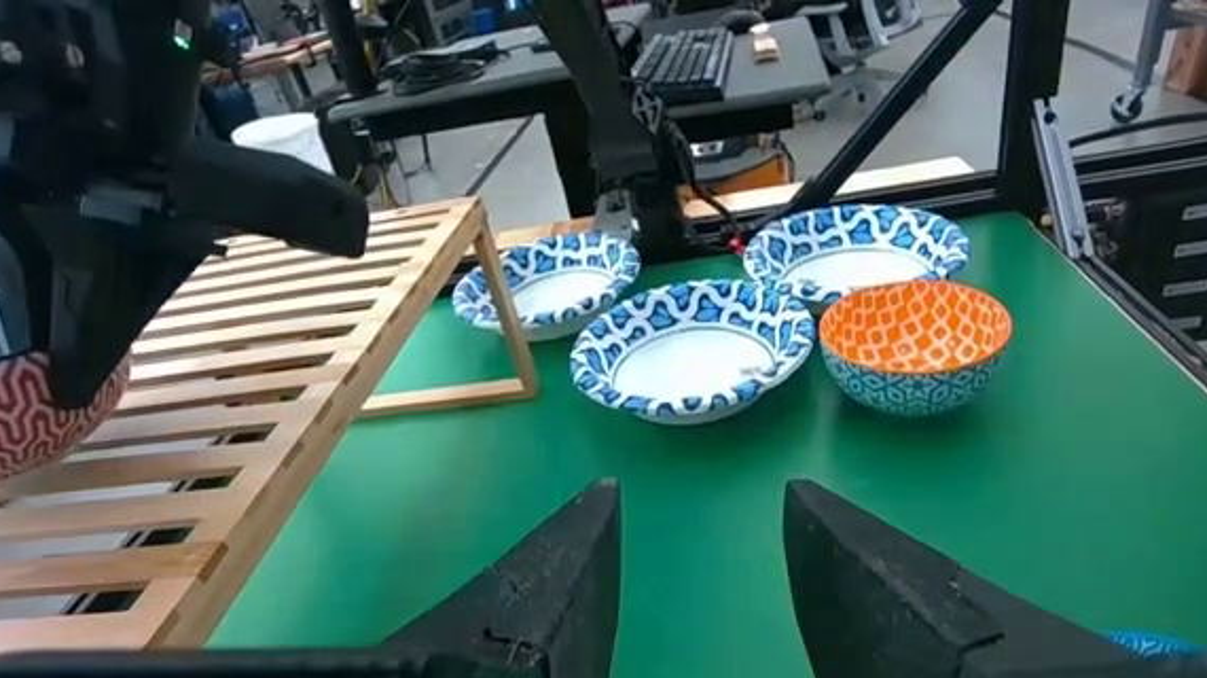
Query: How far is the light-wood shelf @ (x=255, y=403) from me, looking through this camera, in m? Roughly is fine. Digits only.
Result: 0.31
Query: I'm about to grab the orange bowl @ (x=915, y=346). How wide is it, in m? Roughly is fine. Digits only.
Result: 0.11
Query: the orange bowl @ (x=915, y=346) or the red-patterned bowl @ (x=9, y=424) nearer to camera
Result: red-patterned bowl
